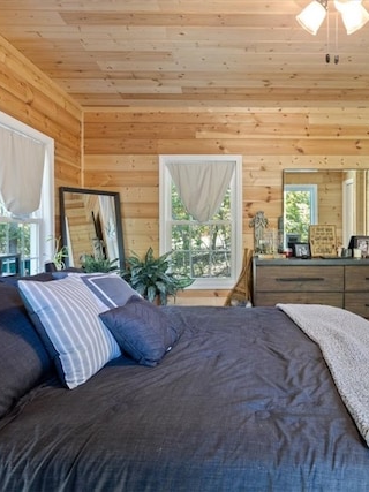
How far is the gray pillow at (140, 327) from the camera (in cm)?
141.1
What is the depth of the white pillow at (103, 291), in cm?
170.6
